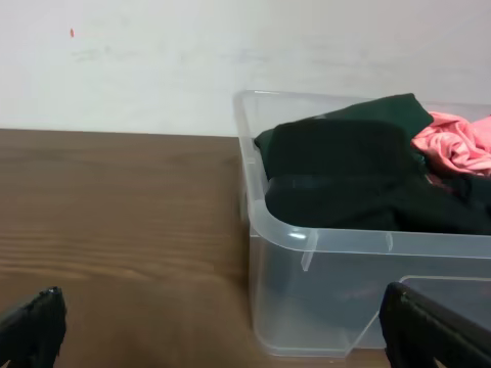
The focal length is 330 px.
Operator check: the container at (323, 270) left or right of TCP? Right for the container at (323, 270).
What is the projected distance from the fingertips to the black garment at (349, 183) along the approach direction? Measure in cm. 15.5 cm from the fingertips.
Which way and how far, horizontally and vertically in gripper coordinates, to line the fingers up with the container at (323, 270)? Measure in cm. To line the gripper up with the container at (323, 270) in its own frame, it should move 6.4 cm to the right and 5.8 cm down.
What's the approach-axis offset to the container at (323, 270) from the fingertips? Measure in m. I'd say 0.082 m.
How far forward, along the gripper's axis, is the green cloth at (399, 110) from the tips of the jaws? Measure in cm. 25.0 cm forward.
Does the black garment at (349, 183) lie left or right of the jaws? Hmm, right.
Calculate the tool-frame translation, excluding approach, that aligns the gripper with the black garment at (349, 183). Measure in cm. The gripper should go 10.1 cm to the right and 3.7 cm down.
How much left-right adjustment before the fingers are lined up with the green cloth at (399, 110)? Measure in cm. 17.9 cm to the right or so.
